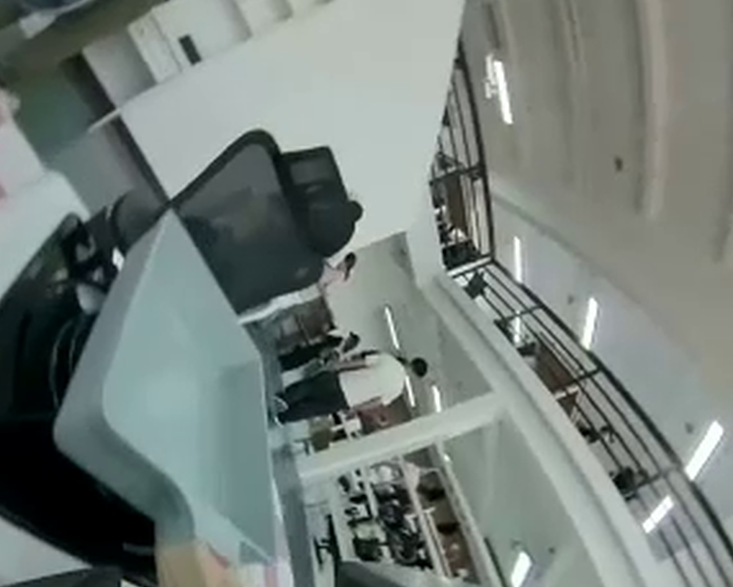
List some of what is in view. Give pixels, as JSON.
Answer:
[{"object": "pan", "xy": [181, 402]}]

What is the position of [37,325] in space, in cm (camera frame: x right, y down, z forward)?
(-16.7, 0.9, 15.4)

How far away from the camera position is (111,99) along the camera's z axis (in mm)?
2357

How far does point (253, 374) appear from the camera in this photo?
0.330 meters

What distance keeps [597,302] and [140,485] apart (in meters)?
7.776

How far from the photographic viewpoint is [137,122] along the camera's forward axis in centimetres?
253.3

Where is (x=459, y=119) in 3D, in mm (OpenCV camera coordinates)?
(1298, -2328, 5425)

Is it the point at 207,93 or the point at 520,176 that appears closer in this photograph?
the point at 207,93

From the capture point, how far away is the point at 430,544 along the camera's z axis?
135.32 inches

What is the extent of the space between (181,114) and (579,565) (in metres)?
5.153

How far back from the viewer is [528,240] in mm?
8058

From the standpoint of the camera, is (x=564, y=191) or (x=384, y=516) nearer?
(x=384, y=516)

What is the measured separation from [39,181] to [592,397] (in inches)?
204.77

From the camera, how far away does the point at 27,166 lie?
0.309 metres

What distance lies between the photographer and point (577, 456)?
3364 mm

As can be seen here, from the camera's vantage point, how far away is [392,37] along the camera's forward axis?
2.975 meters

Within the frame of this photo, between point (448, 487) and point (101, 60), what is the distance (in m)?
5.048

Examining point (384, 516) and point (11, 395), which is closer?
point (11, 395)
